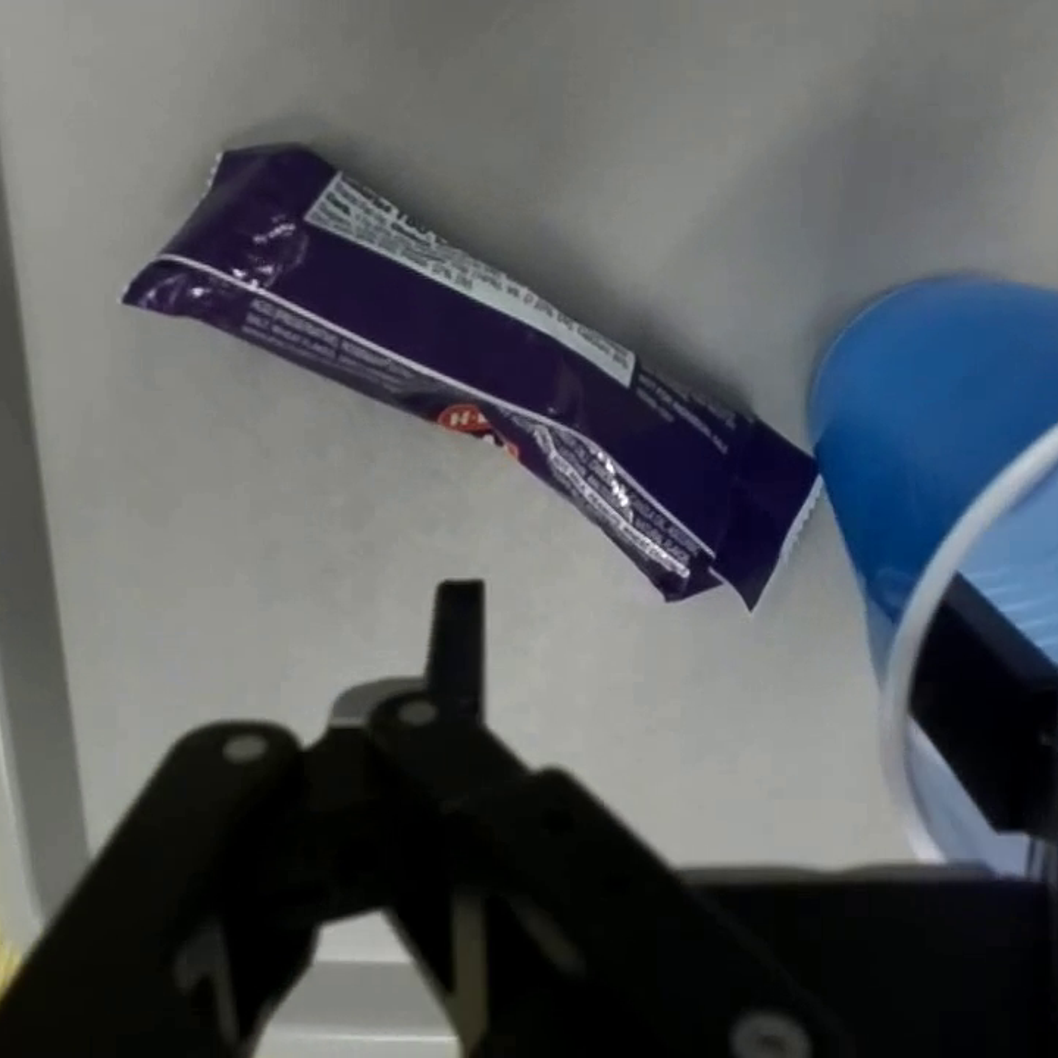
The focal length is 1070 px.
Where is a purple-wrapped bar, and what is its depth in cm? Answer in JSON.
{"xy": [299, 262], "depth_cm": 19.9}
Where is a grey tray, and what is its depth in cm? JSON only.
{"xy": [717, 163], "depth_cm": 22.1}
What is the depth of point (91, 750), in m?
0.273
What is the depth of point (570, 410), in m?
0.205
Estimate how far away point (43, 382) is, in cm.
23.8
